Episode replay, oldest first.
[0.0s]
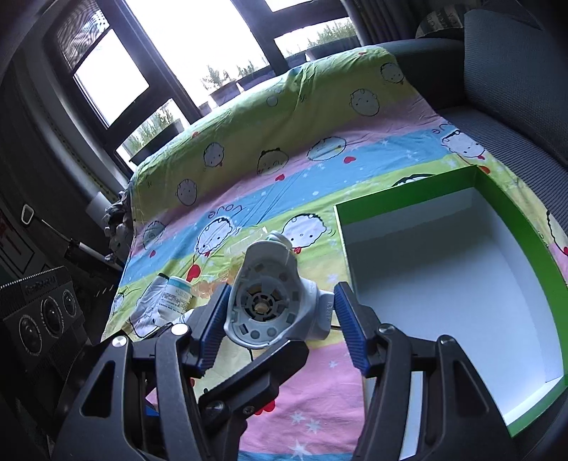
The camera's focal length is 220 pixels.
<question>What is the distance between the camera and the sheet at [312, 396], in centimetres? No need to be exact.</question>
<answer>About 17cm</answer>
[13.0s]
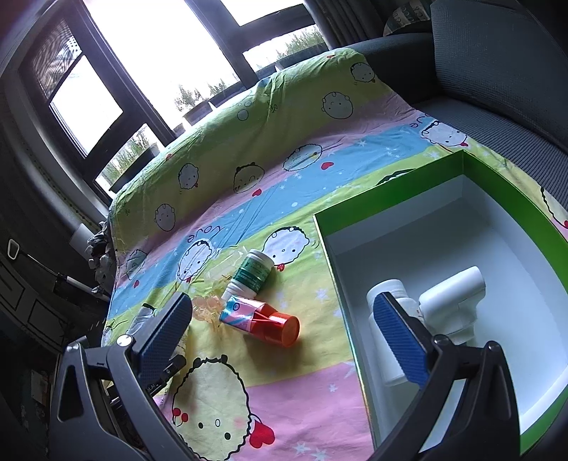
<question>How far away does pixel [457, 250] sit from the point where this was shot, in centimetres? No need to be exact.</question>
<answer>About 18cm</answer>
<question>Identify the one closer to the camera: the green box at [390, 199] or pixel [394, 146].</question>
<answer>The green box at [390, 199]</answer>
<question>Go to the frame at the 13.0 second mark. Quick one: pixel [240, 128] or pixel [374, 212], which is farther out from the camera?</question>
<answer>Pixel [240, 128]</answer>
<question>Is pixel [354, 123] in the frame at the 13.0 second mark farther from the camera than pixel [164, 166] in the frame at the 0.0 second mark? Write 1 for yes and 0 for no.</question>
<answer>0</answer>
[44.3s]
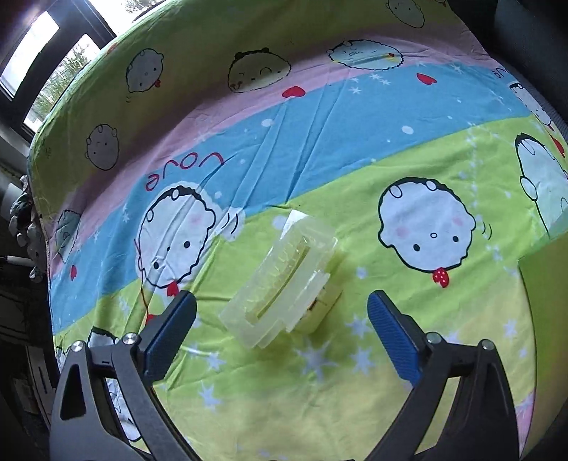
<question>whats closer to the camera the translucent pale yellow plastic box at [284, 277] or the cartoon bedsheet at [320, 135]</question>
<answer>The translucent pale yellow plastic box</answer>
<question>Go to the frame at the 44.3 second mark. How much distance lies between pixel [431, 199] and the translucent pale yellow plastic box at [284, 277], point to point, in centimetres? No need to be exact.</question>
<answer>About 12cm</answer>
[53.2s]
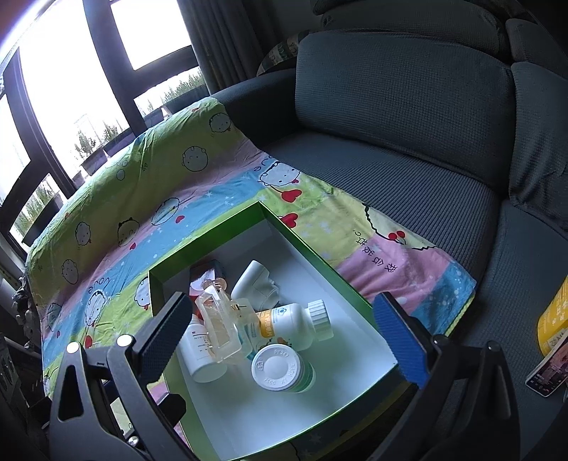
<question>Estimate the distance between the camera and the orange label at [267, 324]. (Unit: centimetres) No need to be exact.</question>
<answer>About 20cm</answer>
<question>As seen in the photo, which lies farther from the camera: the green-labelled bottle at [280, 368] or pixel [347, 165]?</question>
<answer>Pixel [347, 165]</answer>
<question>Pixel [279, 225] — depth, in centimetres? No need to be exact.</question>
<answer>About 28cm</answer>
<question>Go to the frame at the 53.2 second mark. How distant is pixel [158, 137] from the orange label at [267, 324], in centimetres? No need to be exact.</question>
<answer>About 62cm</answer>
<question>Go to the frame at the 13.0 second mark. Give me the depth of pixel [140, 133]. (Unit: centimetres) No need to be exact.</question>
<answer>About 102cm</answer>
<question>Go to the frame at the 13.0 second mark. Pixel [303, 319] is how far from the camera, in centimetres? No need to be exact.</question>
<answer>About 23cm</answer>
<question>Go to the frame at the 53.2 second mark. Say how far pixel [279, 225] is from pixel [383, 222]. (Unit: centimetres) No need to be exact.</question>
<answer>About 16cm</answer>
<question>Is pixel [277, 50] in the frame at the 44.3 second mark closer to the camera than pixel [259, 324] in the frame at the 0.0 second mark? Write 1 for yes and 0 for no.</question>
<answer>0</answer>
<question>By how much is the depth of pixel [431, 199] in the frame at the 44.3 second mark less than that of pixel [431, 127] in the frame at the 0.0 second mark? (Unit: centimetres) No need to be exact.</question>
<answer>24cm</answer>
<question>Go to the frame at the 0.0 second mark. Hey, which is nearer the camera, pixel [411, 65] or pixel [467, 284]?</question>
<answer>Pixel [467, 284]</answer>
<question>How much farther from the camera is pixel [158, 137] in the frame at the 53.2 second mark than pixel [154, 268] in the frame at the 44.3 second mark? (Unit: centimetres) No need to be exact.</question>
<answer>36cm</answer>
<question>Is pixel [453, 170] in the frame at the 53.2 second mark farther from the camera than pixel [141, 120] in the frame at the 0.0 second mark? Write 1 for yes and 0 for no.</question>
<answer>0</answer>
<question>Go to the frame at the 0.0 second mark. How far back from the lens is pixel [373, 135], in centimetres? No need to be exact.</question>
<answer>About 43cm</answer>
